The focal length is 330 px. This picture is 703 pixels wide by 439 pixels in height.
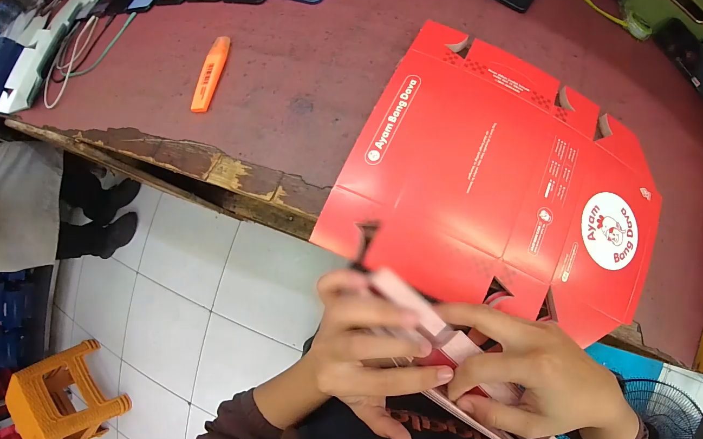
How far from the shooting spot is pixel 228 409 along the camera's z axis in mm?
288

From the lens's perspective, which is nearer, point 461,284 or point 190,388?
point 461,284

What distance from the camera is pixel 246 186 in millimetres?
334

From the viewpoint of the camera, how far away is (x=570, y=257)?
27.4 cm

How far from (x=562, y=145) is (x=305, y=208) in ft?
0.896

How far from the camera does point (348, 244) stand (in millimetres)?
294

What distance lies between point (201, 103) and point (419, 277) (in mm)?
309

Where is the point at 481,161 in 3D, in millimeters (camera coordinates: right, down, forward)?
(121, -58, 297)

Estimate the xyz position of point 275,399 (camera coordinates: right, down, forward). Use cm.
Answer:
(-7.8, 16.7, 27.8)

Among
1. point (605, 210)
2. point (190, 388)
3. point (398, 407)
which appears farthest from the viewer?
point (190, 388)

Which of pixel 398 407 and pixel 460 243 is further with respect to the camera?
pixel 460 243

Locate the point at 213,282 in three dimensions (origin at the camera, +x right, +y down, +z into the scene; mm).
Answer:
(-510, 211, 1133)

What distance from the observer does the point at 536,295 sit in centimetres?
27.2

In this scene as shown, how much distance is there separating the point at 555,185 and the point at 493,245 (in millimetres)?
96

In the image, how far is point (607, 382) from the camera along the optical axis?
154mm

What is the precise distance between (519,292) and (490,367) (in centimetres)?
13.6

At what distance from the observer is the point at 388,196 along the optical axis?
298mm

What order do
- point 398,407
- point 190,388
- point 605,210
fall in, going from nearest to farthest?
point 398,407
point 605,210
point 190,388

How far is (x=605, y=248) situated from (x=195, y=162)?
452 mm

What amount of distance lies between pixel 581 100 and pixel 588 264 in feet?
0.628

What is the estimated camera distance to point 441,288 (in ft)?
0.922

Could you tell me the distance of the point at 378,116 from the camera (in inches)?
12.29

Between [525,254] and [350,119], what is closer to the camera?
[525,254]
